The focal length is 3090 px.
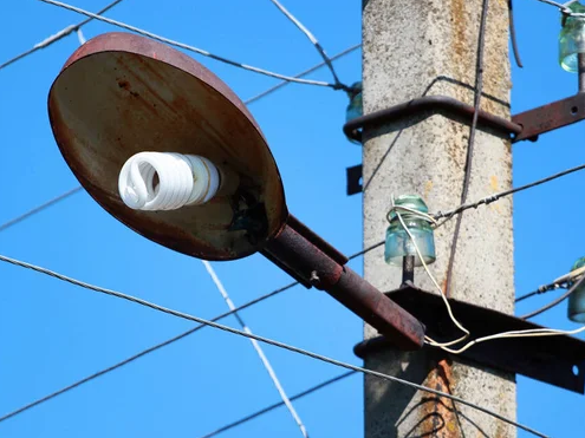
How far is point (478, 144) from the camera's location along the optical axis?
948cm

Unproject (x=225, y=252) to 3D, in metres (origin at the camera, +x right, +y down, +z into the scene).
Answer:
(-0.16, 0.08, 7.18)

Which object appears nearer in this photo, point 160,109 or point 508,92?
point 160,109

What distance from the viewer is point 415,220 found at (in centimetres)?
879

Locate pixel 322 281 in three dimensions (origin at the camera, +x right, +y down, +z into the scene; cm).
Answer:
(8, 16, 784)

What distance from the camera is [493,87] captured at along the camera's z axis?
9765mm

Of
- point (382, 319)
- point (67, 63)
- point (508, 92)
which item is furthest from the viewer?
point (508, 92)

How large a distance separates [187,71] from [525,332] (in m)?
2.75

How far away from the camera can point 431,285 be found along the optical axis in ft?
29.3

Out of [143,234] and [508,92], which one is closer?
[143,234]

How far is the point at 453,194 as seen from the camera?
361 inches

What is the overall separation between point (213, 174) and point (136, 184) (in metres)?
0.33

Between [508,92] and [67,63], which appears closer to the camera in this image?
[67,63]

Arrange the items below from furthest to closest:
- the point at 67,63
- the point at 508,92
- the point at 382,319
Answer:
1. the point at 508,92
2. the point at 382,319
3. the point at 67,63

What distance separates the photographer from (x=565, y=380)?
370 inches

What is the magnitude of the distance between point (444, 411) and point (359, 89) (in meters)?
3.37

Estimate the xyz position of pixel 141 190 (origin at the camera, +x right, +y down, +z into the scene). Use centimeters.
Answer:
(-32, -6, 657)

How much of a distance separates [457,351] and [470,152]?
34.3 inches

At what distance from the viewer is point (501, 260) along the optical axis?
9.27 m

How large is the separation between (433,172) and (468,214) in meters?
0.16

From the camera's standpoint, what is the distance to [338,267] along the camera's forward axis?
788 cm

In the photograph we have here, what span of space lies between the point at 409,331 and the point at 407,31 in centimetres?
148

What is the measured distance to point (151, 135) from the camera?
6.97 metres
